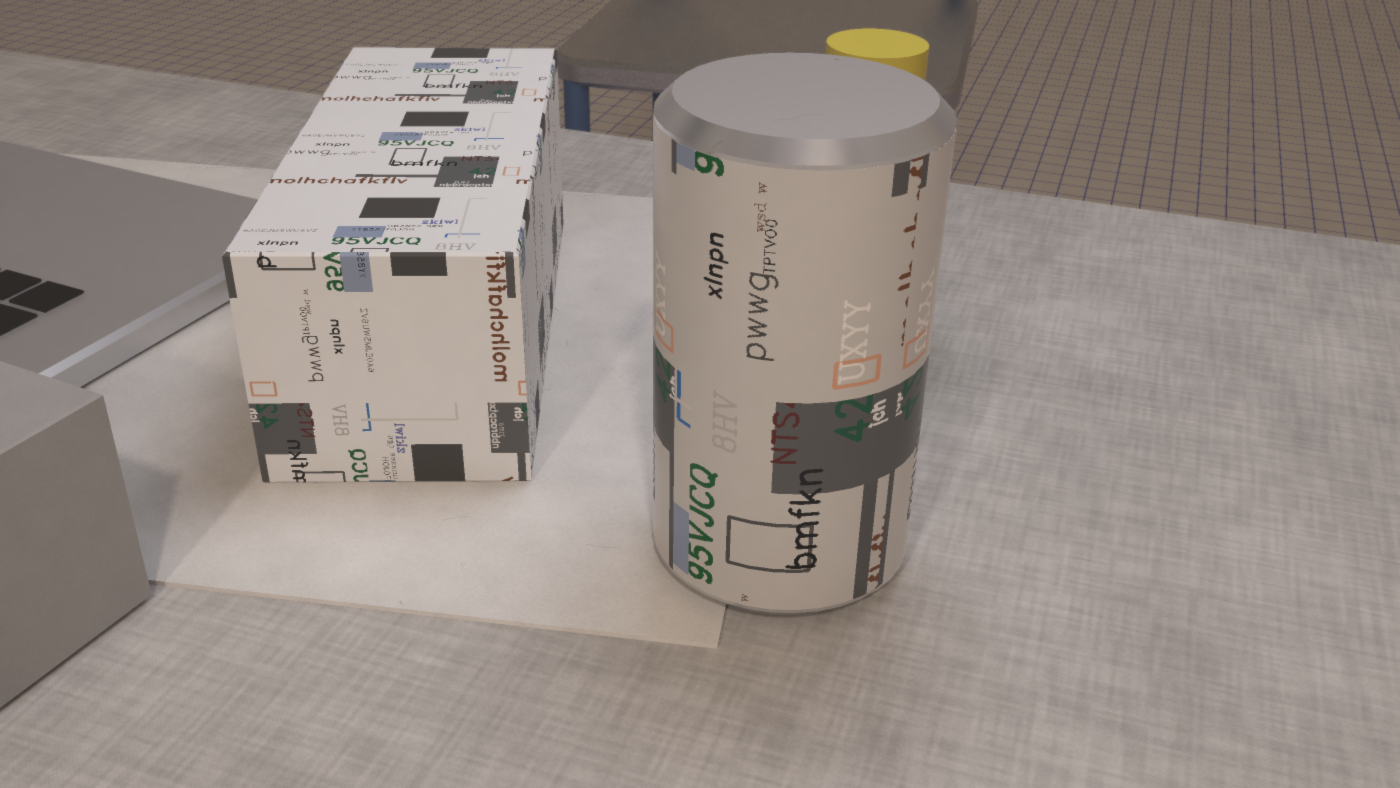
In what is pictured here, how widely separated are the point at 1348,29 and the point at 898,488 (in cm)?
343.7

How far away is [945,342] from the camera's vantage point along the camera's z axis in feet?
1.495

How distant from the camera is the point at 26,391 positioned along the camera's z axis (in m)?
0.303

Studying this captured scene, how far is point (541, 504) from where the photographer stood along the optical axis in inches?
14.54

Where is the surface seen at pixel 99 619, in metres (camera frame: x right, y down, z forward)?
(-0.142, 0.053, 0.319)

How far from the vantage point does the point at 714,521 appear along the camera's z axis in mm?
318

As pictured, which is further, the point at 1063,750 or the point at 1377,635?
the point at 1377,635

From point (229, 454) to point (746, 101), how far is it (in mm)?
193

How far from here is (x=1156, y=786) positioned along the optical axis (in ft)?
0.944

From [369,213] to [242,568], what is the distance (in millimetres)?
98

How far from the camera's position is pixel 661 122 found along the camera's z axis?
286mm

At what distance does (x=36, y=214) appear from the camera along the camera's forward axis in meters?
0.501

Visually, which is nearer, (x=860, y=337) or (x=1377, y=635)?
(x=860, y=337)

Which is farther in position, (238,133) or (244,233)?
(238,133)

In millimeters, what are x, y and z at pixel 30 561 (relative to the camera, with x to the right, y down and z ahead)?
(-147, 37, 297)

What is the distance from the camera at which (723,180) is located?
27.5 centimetres

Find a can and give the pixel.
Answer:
(792,322)

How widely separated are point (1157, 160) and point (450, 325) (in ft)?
7.741
